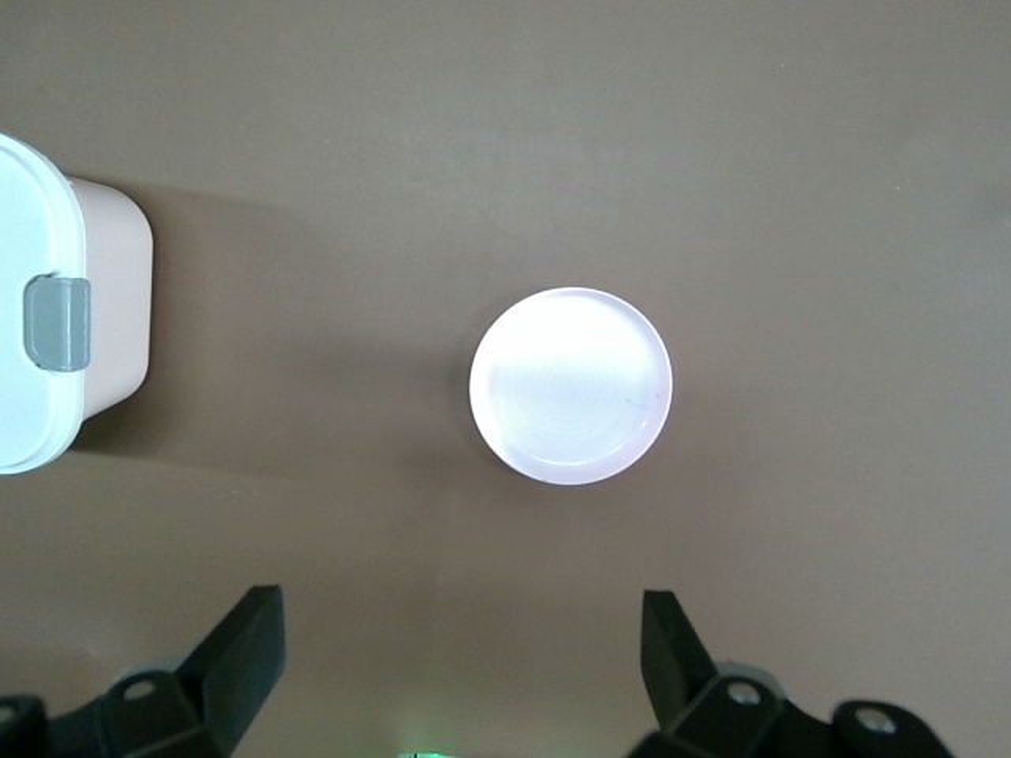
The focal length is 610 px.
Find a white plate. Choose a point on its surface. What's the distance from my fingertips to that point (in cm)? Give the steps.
Where the fingertips would meet: at (469, 604), depth ≈ 16.4 cm
White plate: at (571, 371), depth ≈ 57.2 cm
Forward = object depth - fingertip depth = 57.2 - 16.4 = 40.8 cm
Right of the fingertips ≈ 6.8 cm
Down from the fingertips ≈ -6.9 cm
Straight-line distance = √(forward² + right² + down²) = √(40.8² + 6.8² + (-6.9)²) = 41.9 cm
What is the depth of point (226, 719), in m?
0.120
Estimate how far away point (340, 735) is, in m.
0.658
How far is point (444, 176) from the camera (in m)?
0.541
